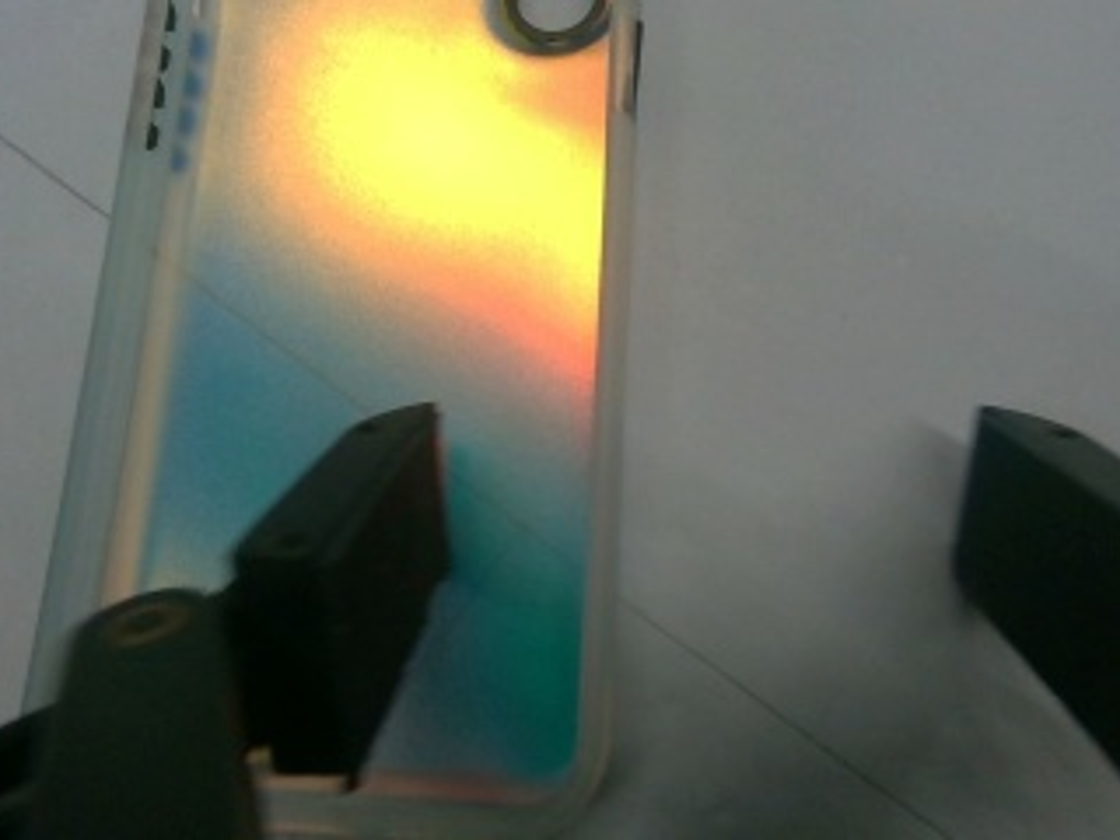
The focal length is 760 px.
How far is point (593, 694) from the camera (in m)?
0.102
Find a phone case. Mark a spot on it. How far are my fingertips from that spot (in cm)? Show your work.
Where the fingertips would meet: pixel (692, 463), depth ≈ 11.2 cm
Phone case: pixel (369, 243), depth ≈ 11.5 cm
Forward = object depth - fingertip depth = 11.5 - 11.2 = 0.3 cm
Right of the fingertips ≈ -4.9 cm
Down from the fingertips ≈ -3.3 cm
Distance = sqrt(forward^2 + right^2 + down^2) = sqrt(0.3^2 + (-4.9)^2 + (-3.3)^2) = 5.9 cm
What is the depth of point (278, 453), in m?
0.110
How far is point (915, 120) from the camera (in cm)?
11.5
